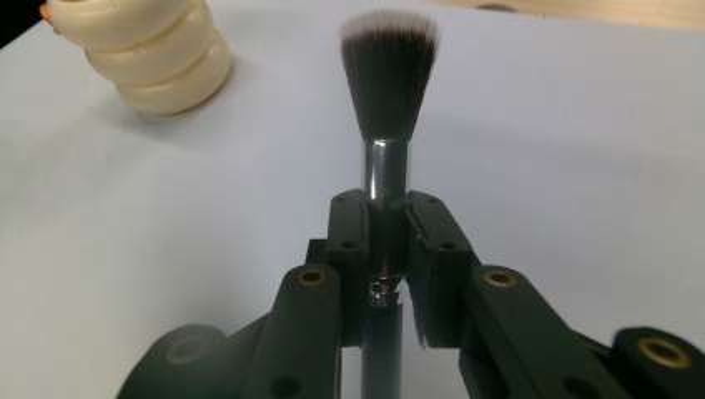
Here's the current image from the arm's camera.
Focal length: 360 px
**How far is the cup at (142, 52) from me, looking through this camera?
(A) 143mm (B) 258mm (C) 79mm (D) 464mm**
B

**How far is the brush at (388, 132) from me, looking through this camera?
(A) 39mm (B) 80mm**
B

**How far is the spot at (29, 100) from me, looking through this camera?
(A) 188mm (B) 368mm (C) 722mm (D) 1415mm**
B

